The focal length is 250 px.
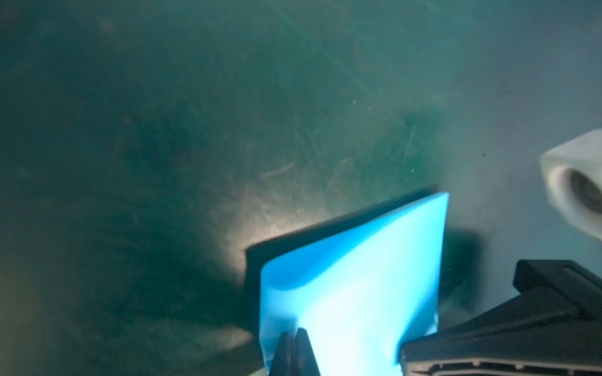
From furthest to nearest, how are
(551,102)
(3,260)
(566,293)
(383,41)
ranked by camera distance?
(551,102)
(566,293)
(383,41)
(3,260)

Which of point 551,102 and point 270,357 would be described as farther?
point 551,102

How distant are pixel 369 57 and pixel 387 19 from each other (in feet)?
0.044

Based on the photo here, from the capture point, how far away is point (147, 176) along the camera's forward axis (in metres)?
0.062

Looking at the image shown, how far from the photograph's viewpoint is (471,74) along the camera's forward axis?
111 mm

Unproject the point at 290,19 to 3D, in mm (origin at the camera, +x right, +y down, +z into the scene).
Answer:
(-3, -45, 70)

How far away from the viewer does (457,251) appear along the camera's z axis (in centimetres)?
13.9

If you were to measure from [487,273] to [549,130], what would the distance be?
90 mm

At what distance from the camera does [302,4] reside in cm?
7.1

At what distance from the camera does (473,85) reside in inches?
4.46

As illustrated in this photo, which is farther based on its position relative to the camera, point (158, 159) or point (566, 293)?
point (566, 293)

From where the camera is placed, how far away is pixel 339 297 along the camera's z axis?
0.102m

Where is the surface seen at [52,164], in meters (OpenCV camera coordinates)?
(-0.056, -0.005, 0.053)

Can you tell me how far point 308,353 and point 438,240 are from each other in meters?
0.085

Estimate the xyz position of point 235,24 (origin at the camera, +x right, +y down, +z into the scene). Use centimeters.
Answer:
(-1.7, -4.0, 6.4)

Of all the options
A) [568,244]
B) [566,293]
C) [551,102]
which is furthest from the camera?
[568,244]

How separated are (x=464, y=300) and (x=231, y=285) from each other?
0.149 m

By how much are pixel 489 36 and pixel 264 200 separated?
119 millimetres

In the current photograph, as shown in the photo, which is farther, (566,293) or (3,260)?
(566,293)

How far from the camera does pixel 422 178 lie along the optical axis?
11.2 cm

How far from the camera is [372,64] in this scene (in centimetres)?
8.6

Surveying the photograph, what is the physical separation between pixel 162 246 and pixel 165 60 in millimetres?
45

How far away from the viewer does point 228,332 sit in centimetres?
8.4
